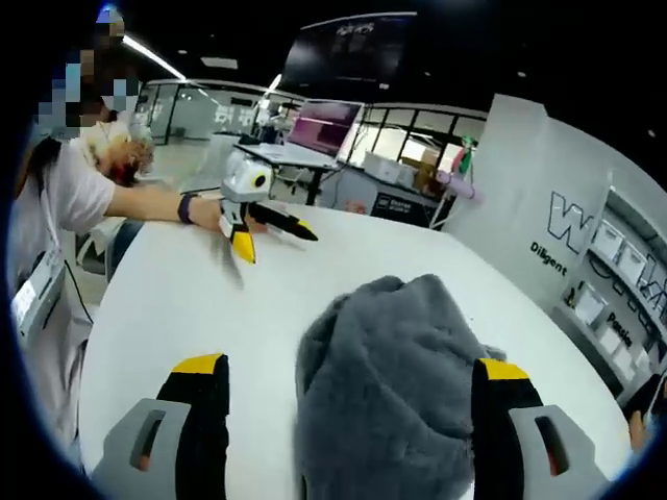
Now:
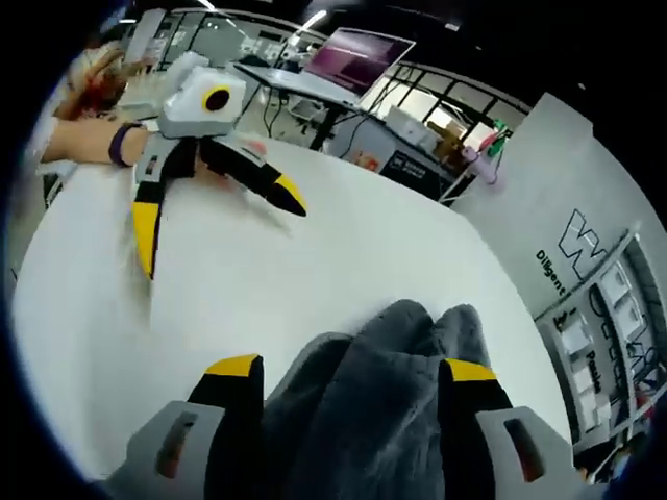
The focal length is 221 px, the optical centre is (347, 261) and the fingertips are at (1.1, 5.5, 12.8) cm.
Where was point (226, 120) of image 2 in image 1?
[264, 191]
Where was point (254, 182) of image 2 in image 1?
[285, 226]
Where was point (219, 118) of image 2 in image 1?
[260, 190]
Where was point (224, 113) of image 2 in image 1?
[263, 187]
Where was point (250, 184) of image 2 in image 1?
[283, 227]
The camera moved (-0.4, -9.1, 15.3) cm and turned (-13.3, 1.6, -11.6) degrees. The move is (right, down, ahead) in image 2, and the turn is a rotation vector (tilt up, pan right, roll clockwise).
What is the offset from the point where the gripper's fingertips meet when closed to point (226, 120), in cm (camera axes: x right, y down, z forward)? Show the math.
In image 1: (264, 191)
Lens distortion: too large to triangulate
Depth ≈ 15.2 cm
Right of the camera ≈ -11.3 cm
Down from the camera ≈ -13.3 cm
From the fingertips = (right, down, depth) − fingertips = (-11.3, -13.3, 15.2) − (1.1, 5.5, 12.8) = (-12.4, -18.8, 2.4) cm
Between the fingers? no
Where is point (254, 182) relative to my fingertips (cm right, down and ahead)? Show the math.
In image 1: (285, 226)
Lens distortion: too large to triangulate
Depth ≈ 19.8 cm
Right of the camera ≈ -9.3 cm
Down from the camera ≈ -7.9 cm
From the fingertips = (right, down, depth) − fingertips = (-9.3, -7.9, 19.8) − (1.1, 5.5, 12.8) = (-10.4, -13.4, 7.0) cm
Between the fingers? no
